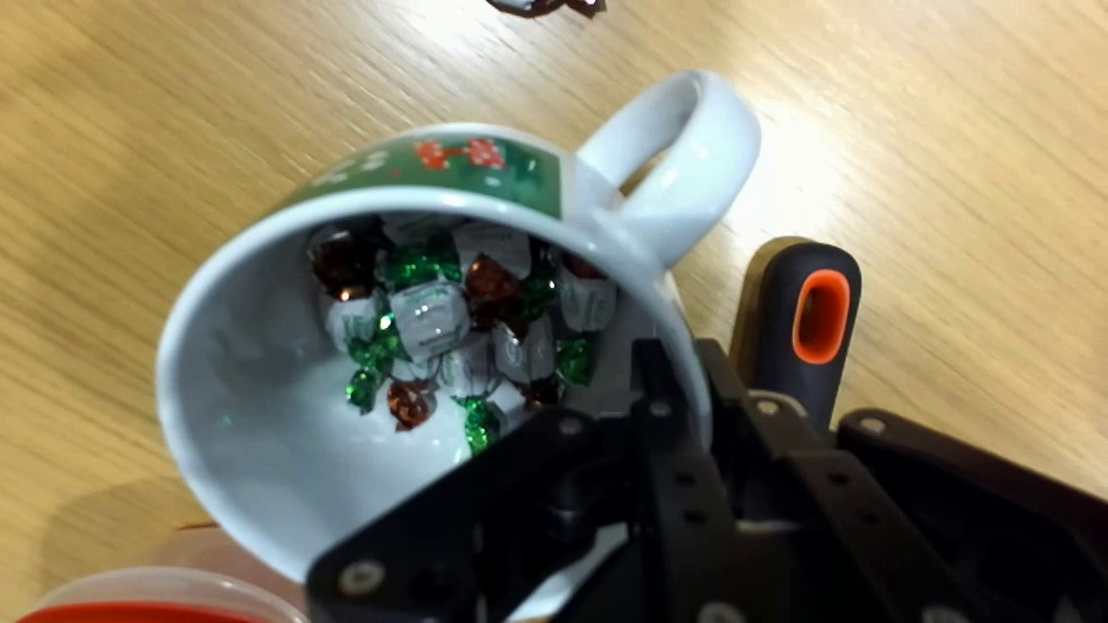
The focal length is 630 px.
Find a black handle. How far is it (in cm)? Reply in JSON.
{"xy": [809, 295], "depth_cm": 25.2}
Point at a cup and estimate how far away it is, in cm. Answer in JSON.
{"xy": [298, 468], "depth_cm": 17.7}
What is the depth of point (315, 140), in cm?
24.8
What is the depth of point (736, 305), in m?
0.270
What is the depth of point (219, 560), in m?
0.252
